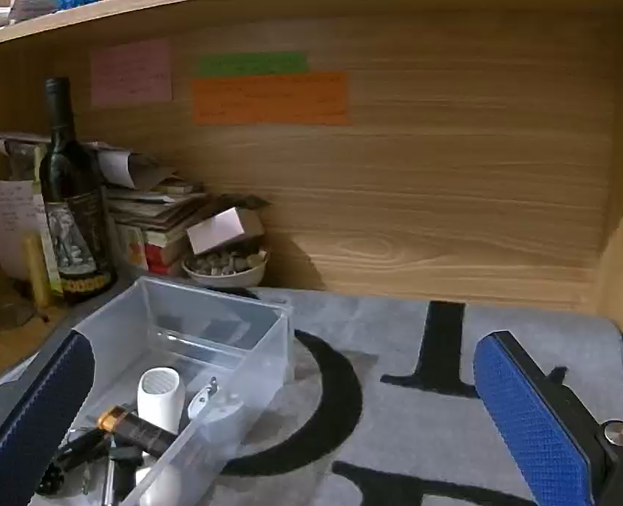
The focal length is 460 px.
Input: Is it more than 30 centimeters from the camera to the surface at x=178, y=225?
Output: yes
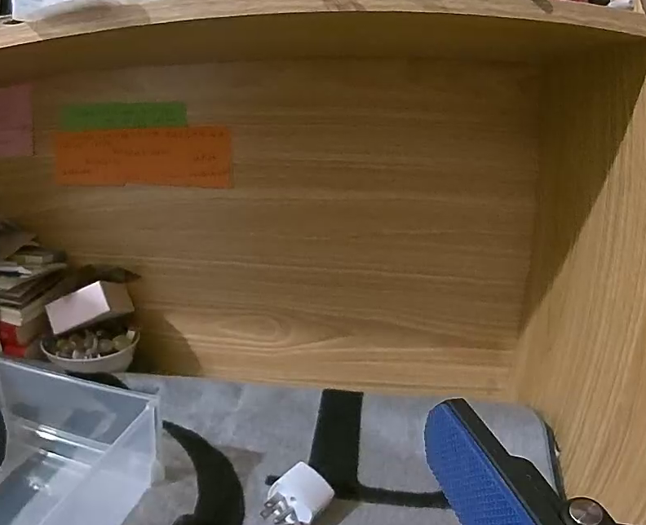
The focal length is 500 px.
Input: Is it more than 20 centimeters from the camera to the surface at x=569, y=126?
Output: yes
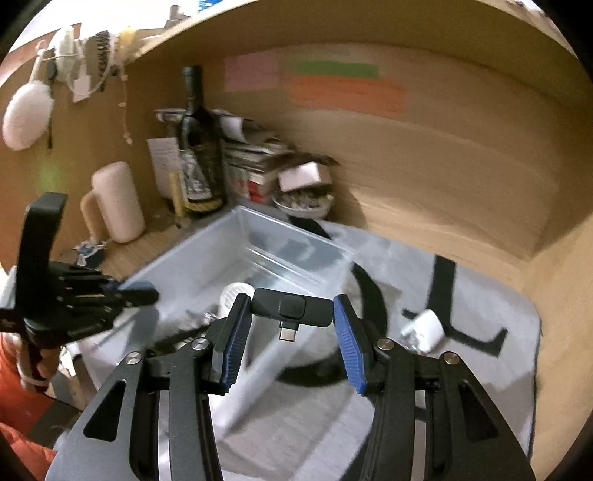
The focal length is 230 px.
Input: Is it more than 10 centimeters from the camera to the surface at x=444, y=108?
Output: yes
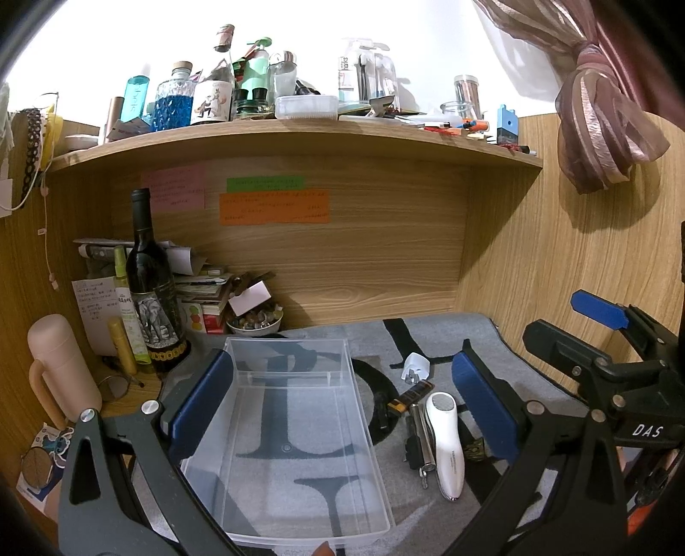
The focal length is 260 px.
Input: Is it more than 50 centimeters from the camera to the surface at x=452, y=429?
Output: no
